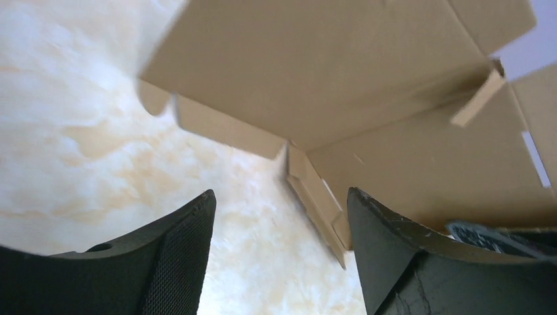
Query: Estimate how far from the lens the marbled table at 79,145 is.
Result: 7.8 inches
Query: Would you say point 267,160 sits under 6 inches away from the camera?
Result: no
Query: Is point 486,14 more distant from the camera than 4.2 inches?
Result: yes
Query: Please verify whether the lens is less than 4 inches from point 181,31.
Result: no
